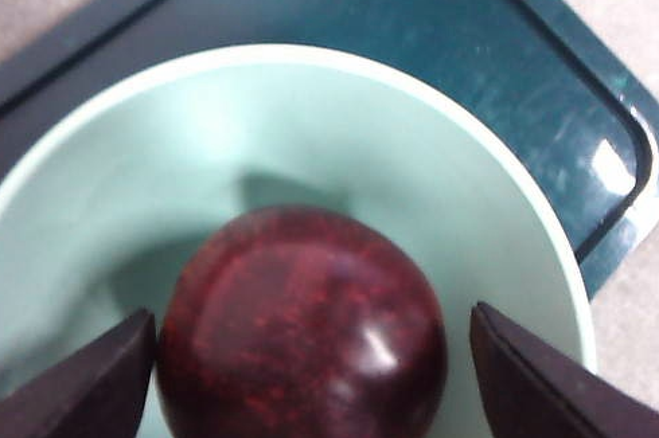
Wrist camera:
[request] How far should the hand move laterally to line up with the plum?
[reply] Taken left-right from the claw, the plum is located 3 mm left.
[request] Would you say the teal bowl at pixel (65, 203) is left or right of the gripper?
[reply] To bring the tool in line with the teal bowl, nudge it left.
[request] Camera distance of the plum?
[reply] The camera is separated from the plum by 102 mm.
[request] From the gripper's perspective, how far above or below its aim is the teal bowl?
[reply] Measured in the wrist cam image, the teal bowl's vertical distance from the end effector's aim line is 22 mm up.
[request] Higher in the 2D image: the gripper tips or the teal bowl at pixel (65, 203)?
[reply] The teal bowl at pixel (65, 203) is higher in the 2D image.
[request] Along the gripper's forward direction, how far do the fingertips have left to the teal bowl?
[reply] The approach depth from the fingertips to the teal bowl is about 10 mm.
